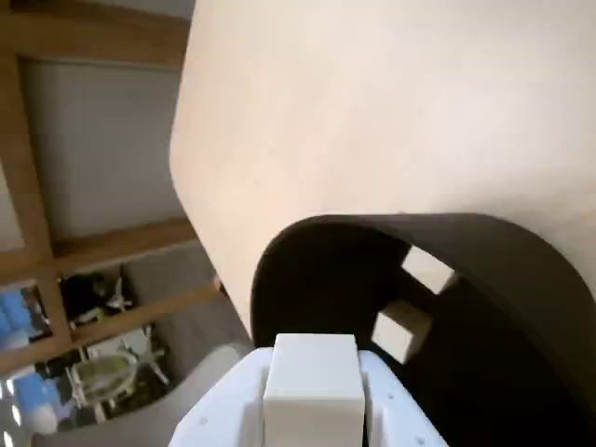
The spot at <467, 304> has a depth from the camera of 0.235m.
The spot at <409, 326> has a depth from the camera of 0.247m.
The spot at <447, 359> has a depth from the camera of 0.252m.
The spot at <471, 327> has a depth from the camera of 0.236m.
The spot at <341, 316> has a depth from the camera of 0.257m.
